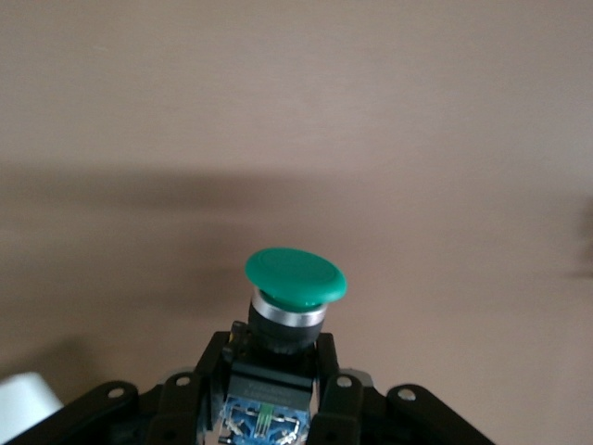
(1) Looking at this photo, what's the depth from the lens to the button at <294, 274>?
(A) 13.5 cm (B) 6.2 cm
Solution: A
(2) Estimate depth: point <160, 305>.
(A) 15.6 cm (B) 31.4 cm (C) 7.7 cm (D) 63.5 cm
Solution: B
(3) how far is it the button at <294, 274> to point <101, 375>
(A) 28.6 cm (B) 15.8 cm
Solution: A
